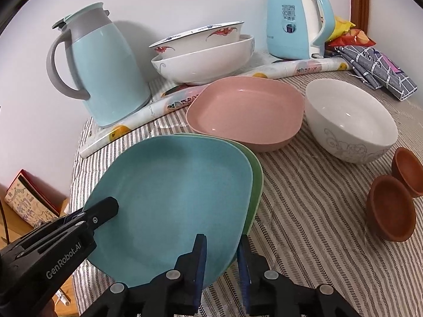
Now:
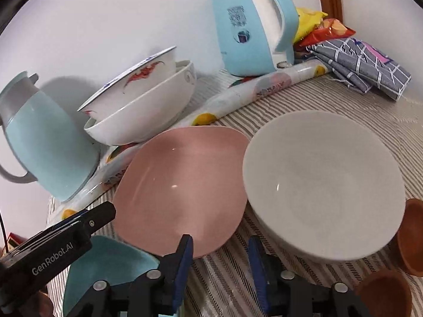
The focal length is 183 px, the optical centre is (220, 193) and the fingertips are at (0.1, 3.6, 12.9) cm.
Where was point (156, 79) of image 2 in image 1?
[229, 40]
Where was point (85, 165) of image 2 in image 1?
[138, 96]
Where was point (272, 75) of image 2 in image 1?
[308, 60]
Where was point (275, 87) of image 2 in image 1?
[310, 69]
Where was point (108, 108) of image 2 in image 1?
[186, 49]
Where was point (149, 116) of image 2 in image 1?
[218, 64]
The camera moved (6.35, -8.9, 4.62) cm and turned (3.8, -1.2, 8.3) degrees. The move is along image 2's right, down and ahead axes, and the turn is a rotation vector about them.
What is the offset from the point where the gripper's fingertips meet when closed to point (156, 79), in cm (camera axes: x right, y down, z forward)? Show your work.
Match in image 1: (229, 40)
Lens distortion: too large to triangulate
Depth ≈ 18.4 cm
Right of the camera ≈ -7.9 cm
Down from the camera ≈ -14.1 cm
Offset = (right, down, depth) - fingertips = (-7.9, -14.1, 18.4) - (0.1, 3.6, 12.9) = (-8.0, -17.7, 5.5) cm
Would the fingertips close on that exact spot? no
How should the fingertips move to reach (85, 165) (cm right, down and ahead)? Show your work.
Match in image 1: (138, 96)
Lens distortion: too large to triangulate
Depth ≈ 24.3 cm
Right of the camera ≈ -22.7 cm
Down from the camera ≈ -4.7 cm
Offset = (right, down, depth) - fingertips = (-22.7, -4.7, 24.3) - (0.1, 3.6, 12.9) = (-22.8, -8.3, 11.4) cm
Would the fingertips close on that exact spot? no
